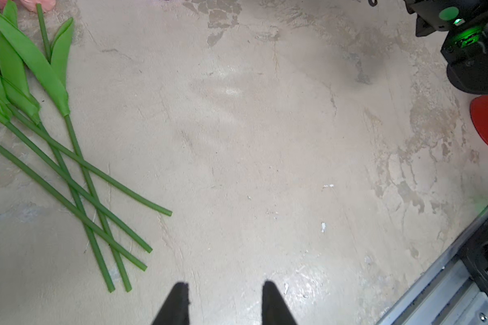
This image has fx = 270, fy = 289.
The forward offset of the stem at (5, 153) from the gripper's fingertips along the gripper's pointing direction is 15.1 centimetres.
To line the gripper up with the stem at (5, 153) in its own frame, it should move 19.8 centimetres left and 3.1 centimetres down.
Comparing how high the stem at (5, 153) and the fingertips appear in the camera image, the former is higher.
